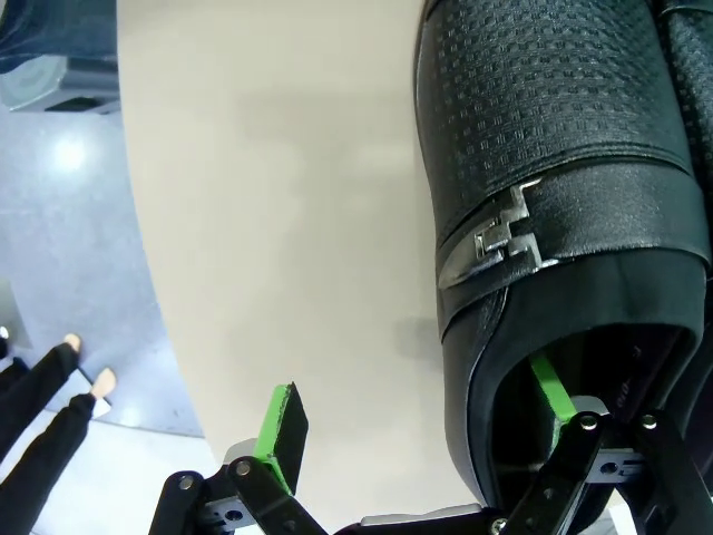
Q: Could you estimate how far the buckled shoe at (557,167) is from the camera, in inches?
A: 3.5
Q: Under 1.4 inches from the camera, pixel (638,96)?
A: Nope
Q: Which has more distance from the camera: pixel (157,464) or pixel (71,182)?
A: pixel (157,464)
